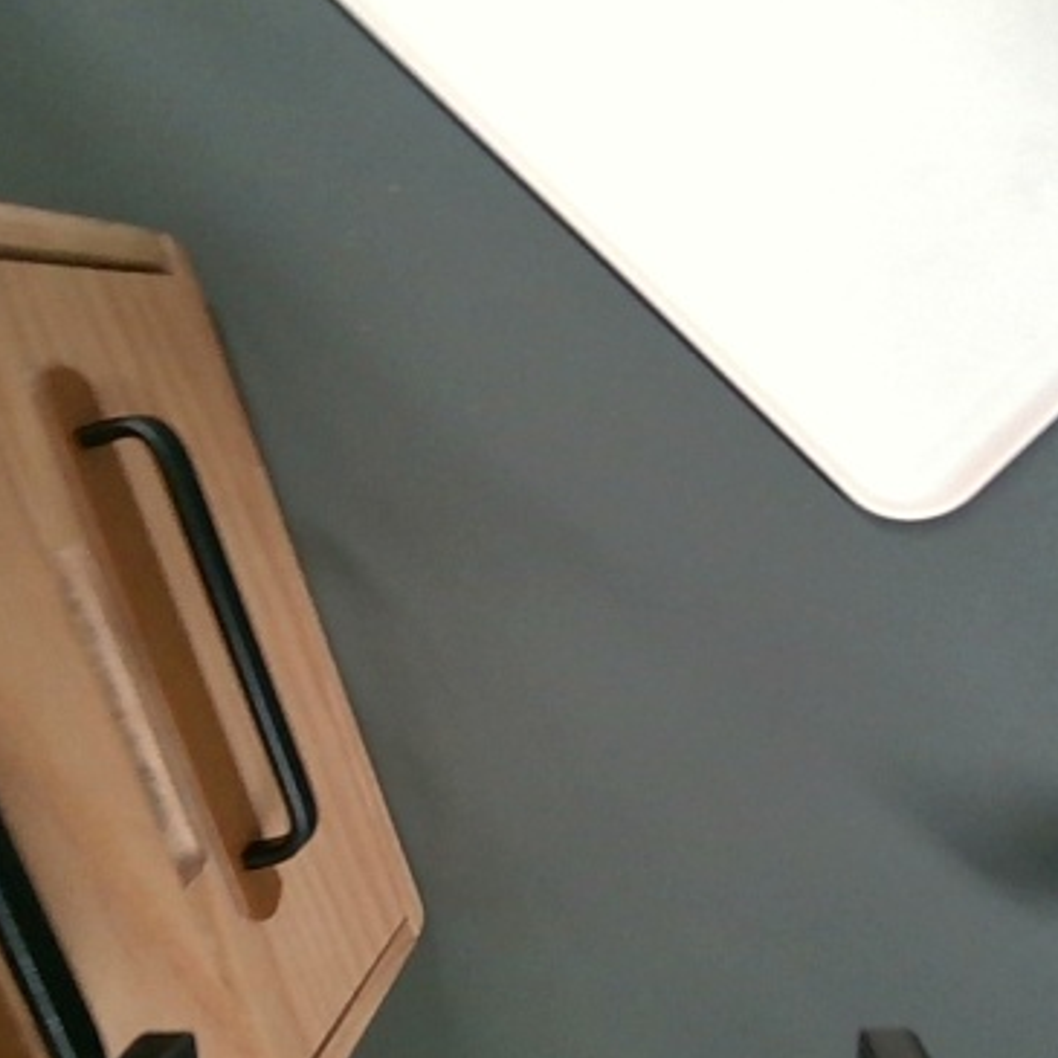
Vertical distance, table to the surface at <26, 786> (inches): 8.6
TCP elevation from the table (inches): 14.0
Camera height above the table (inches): 19.1
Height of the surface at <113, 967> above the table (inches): 8.5
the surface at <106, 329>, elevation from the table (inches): 3.4
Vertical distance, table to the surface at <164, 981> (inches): 7.8
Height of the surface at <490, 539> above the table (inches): 0.0
